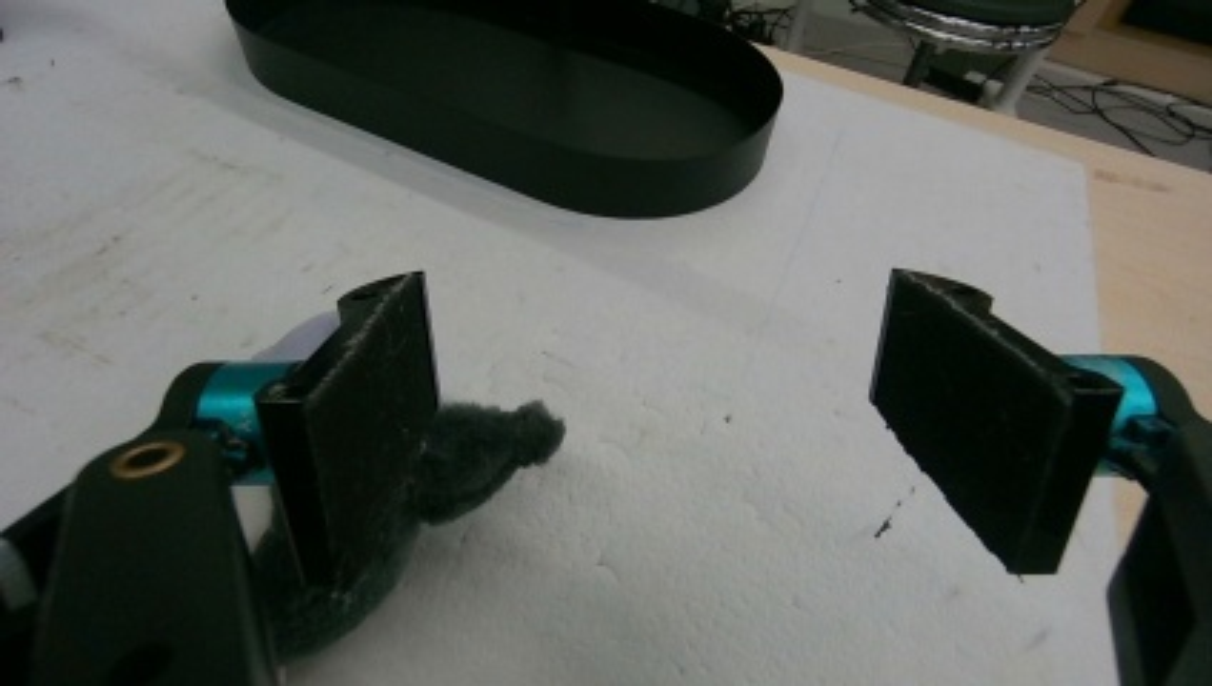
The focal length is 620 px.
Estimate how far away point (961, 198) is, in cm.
29.9
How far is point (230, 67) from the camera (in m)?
0.323
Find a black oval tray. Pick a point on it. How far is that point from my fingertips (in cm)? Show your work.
Where the fingertips would meet: at (654, 378), depth: about 11.2 cm
Black oval tray: at (598, 104), depth: about 32.6 cm
Ahead = object depth - fingertip depth = 32.6 - 11.2 = 21.4 cm
Right of the fingertips: about -1.2 cm
Down from the fingertips: about -13.1 cm
Straight-line distance = sqrt(ahead^2 + right^2 + down^2) = sqrt(21.4^2 + (-1.2)^2 + (-13.1)^2) = 25.1 cm
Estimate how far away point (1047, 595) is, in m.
0.171
